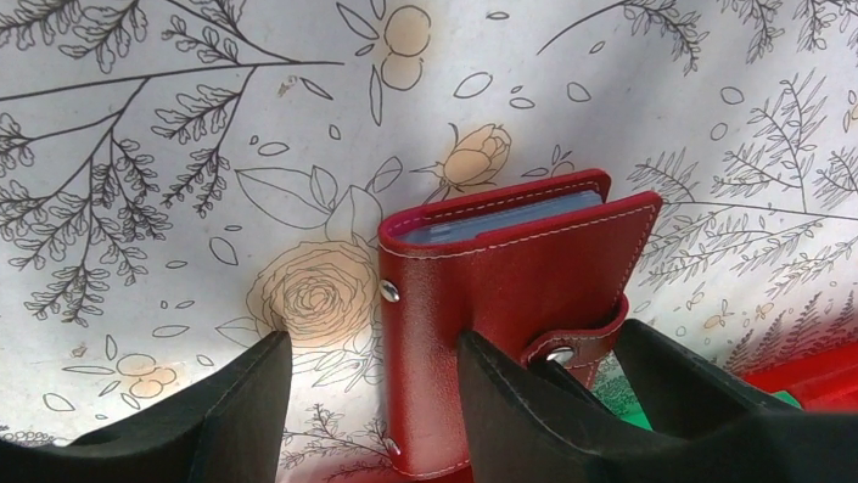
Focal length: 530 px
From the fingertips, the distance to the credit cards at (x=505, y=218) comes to 4.8 cm.
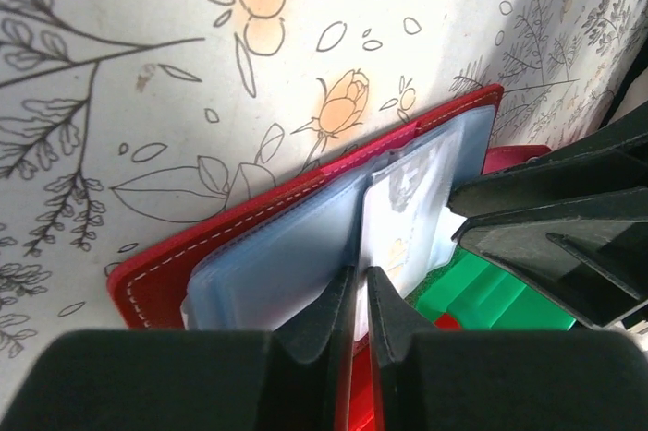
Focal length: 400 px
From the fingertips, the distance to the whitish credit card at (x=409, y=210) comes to 2.8 cm.
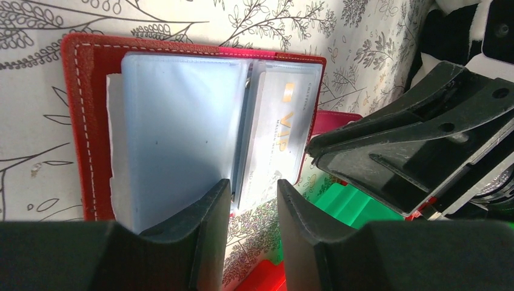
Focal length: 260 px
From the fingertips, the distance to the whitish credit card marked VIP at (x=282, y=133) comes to 3.5 cm.
